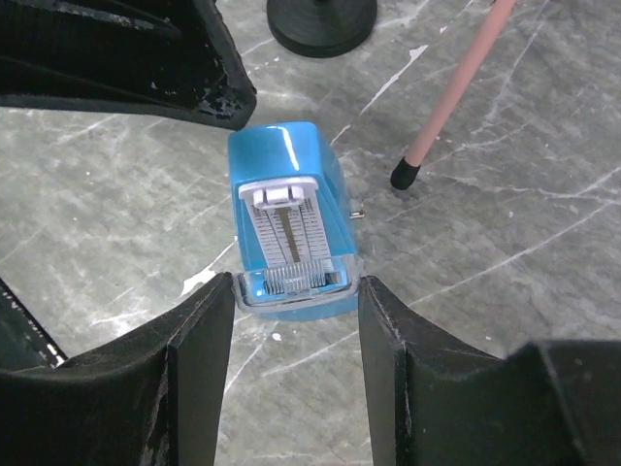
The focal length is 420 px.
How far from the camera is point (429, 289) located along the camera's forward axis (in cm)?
35.1

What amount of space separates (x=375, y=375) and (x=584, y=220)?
0.33 meters

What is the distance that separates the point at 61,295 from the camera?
369 millimetres

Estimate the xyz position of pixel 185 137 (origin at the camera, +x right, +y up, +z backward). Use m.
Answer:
(-0.118, 0.090, -0.398)

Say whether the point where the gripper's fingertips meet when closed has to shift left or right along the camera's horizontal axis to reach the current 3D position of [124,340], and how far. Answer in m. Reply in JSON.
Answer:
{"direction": "left", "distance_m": 0.035}

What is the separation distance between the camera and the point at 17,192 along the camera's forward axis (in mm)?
394

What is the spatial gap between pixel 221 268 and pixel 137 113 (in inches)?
10.32

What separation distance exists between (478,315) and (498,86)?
214 millimetres

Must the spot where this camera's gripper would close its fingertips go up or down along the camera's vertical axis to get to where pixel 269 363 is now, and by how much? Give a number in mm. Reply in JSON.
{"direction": "down", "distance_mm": 88}

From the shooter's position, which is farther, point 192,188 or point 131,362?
point 192,188

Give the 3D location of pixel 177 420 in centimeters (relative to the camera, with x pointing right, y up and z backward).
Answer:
(-2.6, -3.7, -8.3)

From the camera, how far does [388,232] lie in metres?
0.36

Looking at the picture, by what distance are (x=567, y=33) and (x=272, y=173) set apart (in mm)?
389

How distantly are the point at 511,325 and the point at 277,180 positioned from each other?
263 millimetres

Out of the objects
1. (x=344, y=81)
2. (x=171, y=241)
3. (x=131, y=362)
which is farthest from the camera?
(x=344, y=81)

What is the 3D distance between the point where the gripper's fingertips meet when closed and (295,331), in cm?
21.0

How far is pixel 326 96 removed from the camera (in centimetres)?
39.9

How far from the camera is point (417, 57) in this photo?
15.89 inches

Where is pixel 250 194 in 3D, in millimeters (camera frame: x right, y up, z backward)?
(-25, 16, -174)

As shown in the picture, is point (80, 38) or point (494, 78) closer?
point (80, 38)

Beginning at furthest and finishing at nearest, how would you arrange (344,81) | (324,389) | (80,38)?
(344,81)
(324,389)
(80,38)

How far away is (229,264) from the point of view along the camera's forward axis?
0.37m

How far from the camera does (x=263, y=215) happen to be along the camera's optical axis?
0.600ft

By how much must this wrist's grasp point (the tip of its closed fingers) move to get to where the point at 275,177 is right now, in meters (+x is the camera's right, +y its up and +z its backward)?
(-0.010, 0.041, -0.022)

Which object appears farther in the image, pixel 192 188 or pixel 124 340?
pixel 192 188

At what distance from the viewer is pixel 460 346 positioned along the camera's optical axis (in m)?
0.09

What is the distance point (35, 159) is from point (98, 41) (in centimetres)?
37.0
